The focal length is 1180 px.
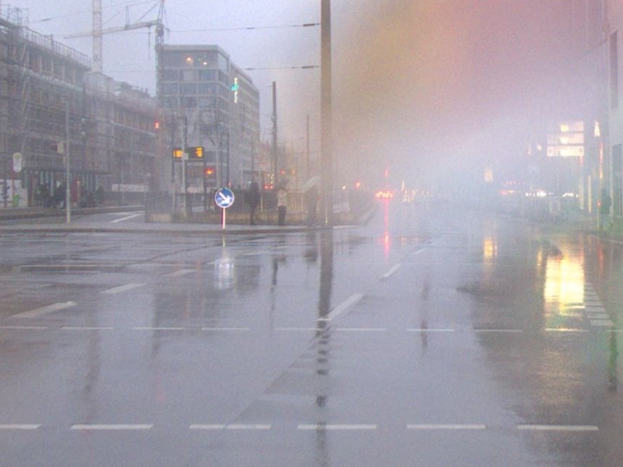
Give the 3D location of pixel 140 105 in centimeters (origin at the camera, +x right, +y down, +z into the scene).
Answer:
(-545, -393, 3901)

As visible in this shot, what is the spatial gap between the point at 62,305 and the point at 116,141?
954 inches

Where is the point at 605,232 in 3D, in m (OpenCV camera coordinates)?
(13.84, -0.03, 54.88)

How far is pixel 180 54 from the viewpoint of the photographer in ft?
128

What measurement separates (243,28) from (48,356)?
96.2 ft

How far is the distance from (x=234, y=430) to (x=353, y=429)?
74cm

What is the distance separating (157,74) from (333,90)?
862cm

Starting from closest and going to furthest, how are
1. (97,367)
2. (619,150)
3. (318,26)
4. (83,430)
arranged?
(83,430)
(97,367)
(318,26)
(619,150)

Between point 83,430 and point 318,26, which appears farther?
point 318,26

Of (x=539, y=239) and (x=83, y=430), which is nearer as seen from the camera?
(x=83, y=430)

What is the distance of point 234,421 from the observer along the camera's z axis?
7.82 metres

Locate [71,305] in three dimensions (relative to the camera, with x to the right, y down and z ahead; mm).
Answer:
(-2920, 833, 15145)

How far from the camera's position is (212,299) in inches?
1553

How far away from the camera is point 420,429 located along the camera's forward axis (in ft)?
24.6

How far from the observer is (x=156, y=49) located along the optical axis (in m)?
38.7

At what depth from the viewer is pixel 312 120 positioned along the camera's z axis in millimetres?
39452

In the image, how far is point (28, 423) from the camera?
777 centimetres

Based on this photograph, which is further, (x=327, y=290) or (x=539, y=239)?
(x=539, y=239)

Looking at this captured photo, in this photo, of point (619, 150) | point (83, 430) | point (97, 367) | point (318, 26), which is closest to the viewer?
point (83, 430)

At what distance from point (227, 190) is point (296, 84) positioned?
13.2 ft

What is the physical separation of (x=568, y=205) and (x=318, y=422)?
49.1 m

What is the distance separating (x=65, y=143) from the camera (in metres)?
46.6

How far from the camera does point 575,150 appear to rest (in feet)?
181
